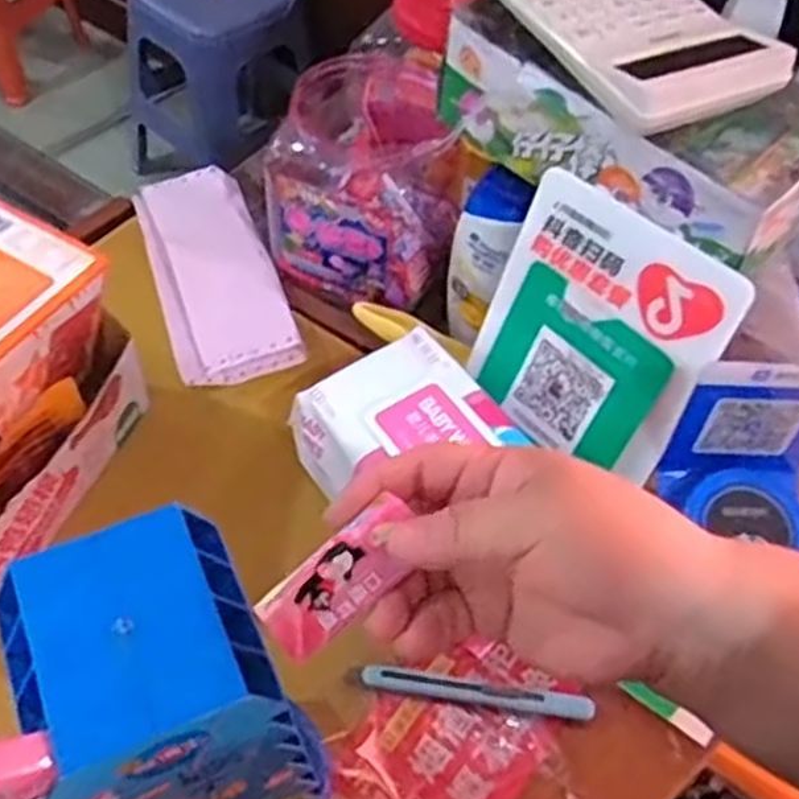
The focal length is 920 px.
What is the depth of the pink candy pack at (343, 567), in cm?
34.3
